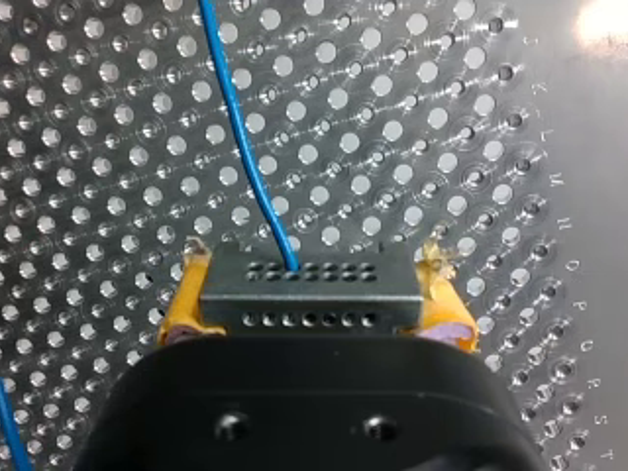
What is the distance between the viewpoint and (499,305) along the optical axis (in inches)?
10.95

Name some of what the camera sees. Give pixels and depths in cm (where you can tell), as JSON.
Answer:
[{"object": "perforated table", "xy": [42, 118], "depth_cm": 28.7}, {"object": "blue cable", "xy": [246, 138]}, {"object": "black connector", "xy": [305, 287]}]

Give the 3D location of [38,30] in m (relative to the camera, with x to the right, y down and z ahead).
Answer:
(-0.129, -0.096, 0.276)

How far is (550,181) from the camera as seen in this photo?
261mm

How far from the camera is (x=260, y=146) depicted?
275mm

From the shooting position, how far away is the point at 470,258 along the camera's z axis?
27.4 centimetres

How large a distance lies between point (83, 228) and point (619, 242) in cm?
25.5

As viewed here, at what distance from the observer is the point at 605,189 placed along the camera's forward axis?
0.848 ft

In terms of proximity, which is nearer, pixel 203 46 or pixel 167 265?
pixel 203 46

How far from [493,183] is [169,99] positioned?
0.154 m

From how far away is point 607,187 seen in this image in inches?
10.16

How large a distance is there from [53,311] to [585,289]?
26.7 cm

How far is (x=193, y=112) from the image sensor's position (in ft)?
0.904

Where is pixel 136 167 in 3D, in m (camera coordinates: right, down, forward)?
(-0.087, -0.033, 0.286)

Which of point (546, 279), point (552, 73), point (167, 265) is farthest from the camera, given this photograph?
point (167, 265)

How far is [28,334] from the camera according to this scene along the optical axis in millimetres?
319

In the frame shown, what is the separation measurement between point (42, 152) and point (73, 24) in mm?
64

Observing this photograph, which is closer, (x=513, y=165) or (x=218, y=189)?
(x=513, y=165)
